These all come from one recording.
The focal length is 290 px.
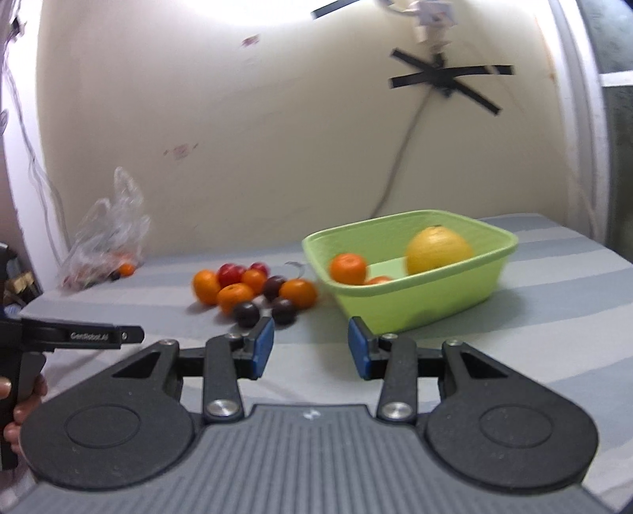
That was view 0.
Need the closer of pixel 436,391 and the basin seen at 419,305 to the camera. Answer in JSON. {"result": "pixel 436,391"}
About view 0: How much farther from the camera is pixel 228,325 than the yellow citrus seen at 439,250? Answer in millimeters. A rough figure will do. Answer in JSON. {"result_mm": 61}
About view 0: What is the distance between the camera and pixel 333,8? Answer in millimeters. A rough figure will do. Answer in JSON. {"result_mm": 362}
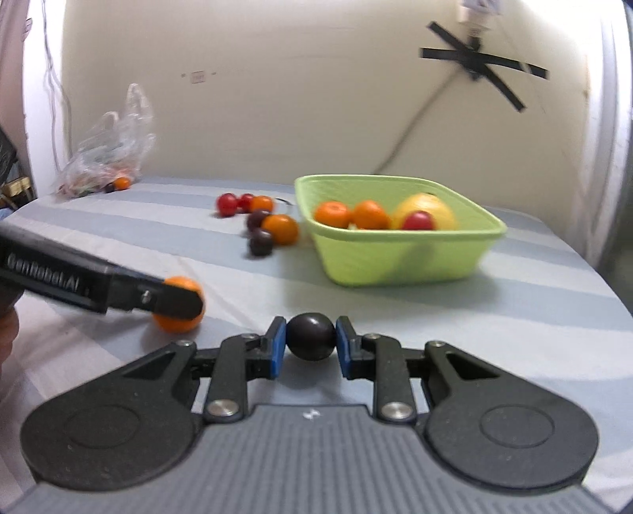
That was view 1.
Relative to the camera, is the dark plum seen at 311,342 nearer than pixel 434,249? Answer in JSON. {"result": true}
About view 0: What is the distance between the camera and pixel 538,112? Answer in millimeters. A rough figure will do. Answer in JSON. {"result_mm": 351}
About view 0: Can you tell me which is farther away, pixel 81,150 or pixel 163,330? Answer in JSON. {"result": "pixel 81,150"}
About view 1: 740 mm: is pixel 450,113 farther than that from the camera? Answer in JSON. {"result": false}
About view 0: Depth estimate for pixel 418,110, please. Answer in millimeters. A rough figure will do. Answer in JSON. {"result_mm": 408}
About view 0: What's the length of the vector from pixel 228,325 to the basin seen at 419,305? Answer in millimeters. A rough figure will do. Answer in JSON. {"result_mm": 184}
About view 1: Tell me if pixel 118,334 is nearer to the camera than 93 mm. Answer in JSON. {"result": false}
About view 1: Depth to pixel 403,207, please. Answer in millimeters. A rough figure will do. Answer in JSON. {"result_mm": 232}
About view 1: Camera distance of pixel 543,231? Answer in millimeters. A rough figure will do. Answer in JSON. {"result_mm": 354}
